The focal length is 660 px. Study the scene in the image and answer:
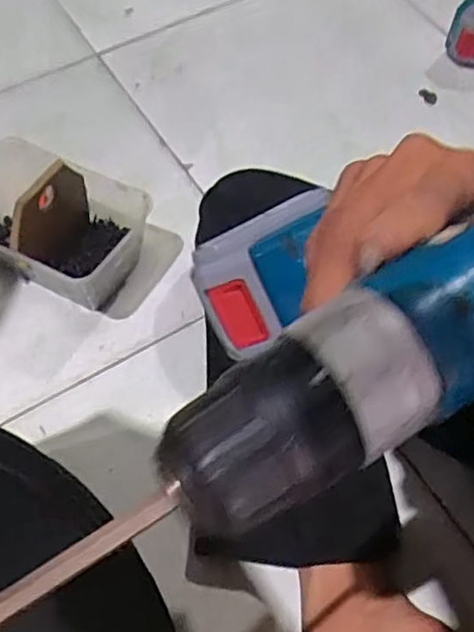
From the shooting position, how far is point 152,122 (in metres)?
0.77

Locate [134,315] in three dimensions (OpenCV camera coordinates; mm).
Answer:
(-101, 0, 665)

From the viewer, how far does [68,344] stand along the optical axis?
0.64 m

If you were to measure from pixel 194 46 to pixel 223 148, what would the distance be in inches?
6.73

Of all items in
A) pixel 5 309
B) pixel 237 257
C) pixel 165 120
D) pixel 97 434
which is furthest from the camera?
pixel 165 120

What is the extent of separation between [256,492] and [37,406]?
48.4 cm

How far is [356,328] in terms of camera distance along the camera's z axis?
18.1 centimetres

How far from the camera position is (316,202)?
357mm

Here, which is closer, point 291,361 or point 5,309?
point 291,361

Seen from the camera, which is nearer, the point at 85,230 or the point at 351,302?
the point at 351,302

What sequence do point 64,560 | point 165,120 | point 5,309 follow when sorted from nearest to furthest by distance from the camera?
point 64,560
point 5,309
point 165,120

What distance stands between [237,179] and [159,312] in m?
0.15

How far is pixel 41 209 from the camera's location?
61.4 cm

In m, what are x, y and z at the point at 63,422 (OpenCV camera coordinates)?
(-0.157, 0.097, 0.607)

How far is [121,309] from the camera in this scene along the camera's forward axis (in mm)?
666

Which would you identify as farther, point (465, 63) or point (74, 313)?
point (465, 63)

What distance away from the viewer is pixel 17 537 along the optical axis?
0.43m

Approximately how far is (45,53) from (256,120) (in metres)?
0.30

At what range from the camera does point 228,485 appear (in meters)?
0.17

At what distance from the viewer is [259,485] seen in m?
0.17

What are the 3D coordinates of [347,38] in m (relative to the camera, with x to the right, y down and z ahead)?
(0.145, -0.363, 0.878)

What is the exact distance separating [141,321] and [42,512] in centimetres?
24.4

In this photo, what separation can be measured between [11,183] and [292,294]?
0.45 metres
